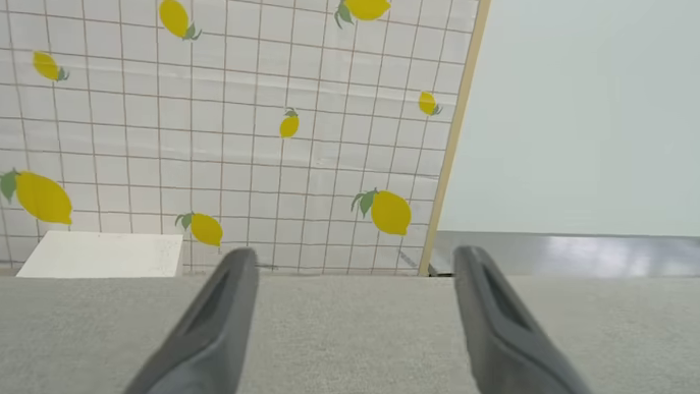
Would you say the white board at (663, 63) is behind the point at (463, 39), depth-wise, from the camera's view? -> yep
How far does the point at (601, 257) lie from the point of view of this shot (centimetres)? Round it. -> 128 centimetres
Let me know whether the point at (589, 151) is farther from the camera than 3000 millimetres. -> nope
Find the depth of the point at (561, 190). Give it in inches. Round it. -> 47 inches
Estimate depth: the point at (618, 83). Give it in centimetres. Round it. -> 112 centimetres
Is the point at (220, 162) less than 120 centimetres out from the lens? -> yep
